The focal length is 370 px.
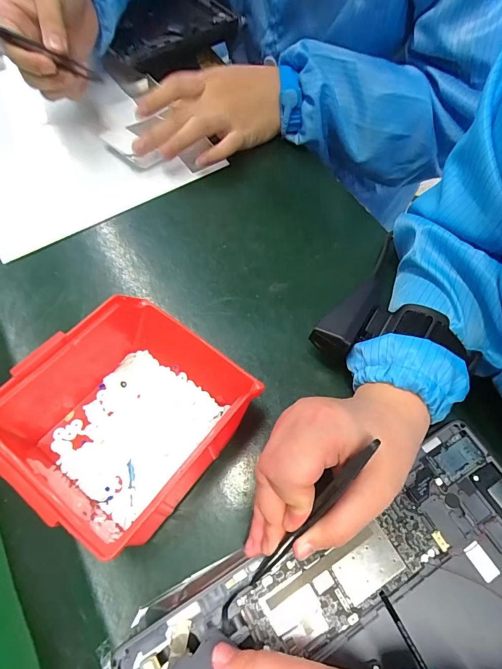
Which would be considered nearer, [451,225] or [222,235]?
[451,225]

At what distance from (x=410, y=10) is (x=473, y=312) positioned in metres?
0.326

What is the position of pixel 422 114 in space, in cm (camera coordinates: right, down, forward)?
(17.6, -22.4, 38.6)

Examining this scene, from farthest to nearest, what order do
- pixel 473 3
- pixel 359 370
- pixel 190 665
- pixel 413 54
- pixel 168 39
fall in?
pixel 168 39 > pixel 413 54 > pixel 473 3 > pixel 359 370 > pixel 190 665

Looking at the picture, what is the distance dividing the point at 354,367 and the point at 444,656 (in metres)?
0.173

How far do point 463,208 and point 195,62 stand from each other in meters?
0.413

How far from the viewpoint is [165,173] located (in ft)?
1.311

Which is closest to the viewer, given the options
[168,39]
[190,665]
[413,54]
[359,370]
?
[190,665]

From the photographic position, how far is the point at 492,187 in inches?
9.22

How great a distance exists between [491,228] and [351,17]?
0.948ft

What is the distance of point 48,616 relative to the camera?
21.7 centimetres

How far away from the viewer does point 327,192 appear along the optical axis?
1.280ft

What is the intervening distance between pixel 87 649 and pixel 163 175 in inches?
15.75

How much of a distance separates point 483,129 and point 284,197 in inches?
7.48

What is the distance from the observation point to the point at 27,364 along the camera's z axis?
0.231 m

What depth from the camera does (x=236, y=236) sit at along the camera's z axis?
1.194 ft

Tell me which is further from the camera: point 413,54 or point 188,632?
point 413,54

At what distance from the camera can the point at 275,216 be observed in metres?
0.376

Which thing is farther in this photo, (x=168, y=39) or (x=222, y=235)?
(x=168, y=39)

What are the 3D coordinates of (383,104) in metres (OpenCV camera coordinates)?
(0.135, -0.232, 0.386)

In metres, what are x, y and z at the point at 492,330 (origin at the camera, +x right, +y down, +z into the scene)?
(0.165, -0.002, 0.245)

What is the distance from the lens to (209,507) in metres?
0.247

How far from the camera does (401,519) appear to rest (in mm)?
220
